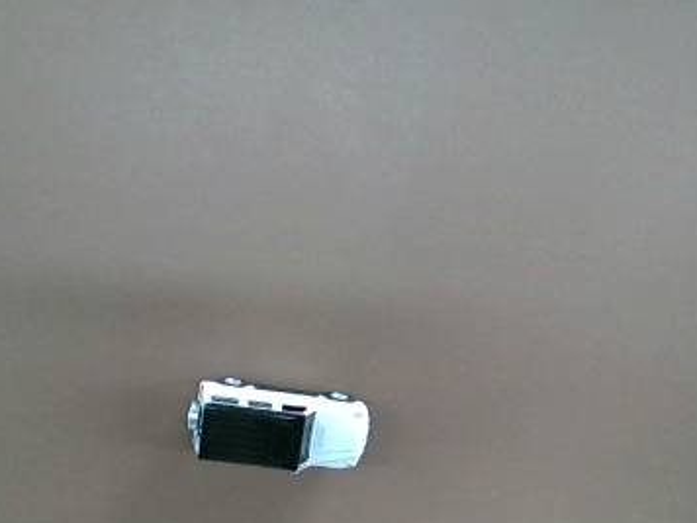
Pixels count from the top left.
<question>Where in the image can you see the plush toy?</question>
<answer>I can't tell, because I don't see any plush toy.</answer>
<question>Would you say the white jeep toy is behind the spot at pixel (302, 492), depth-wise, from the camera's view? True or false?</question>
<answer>False</answer>
